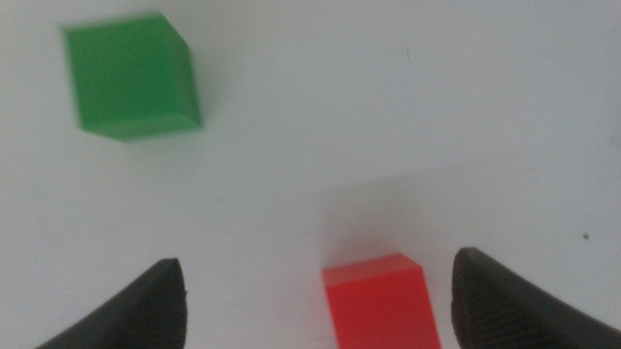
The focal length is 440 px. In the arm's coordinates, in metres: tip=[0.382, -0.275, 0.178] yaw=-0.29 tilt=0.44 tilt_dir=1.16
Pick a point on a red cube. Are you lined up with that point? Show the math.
Red cube: pixel (380, 309)
Where the gripper would land: (307, 244)
Offset right in the image ≈ 0.032 m
Offset up in the image ≈ -0.027 m
Image right, in the arm's axes = (cos(yaw), sin(yaw)) = (cos(-0.29), sin(-0.29)) = (0.958, -0.286)
Image up, in the arm's axes = (-sin(yaw), cos(yaw)) = (0.286, 0.958)
Move = offset right · image right + offset up · image up = 0.032 · (0.958, -0.286) + (-0.027) · (0.286, 0.958) = (0.023, -0.035) m
New position = tip + move = (0.382, -0.275) + (0.023, -0.035) = (0.405, -0.310) m
Length of the move = √(0.023² + (-0.035)²) = 0.042 m
Lined up (within 0.02 m)? 0.042 ≥ 0.02, so no
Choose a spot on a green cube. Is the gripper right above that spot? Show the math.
Green cube: pixel (132, 74)
Where the gripper would land: (307, 244)
Offset right in the image ≈ -0.084 m
Offset up in the image ≈ 0.090 m
Image right, in the arm's axes = (cos(yaw), sin(yaw)) = (cos(-0.29), sin(-0.29)) = (0.958, -0.286)
Image up, in the arm's axes = (-sin(yaw), cos(yaw)) = (0.286, 0.958)
Move = offset right · image right + offset up · image up = -0.084 · (0.958, -0.286) + 0.090 · (0.286, 0.958) = (-0.055, 0.110) m
New position = tip + move = (0.382, -0.275) + (-0.055, 0.110) = (0.327, -0.165) m
Length of the move = √((-0.055)² + 0.110²) = 0.123 m
Lined up (within 0.02 m)? 0.123 ≥ 0.02, so no
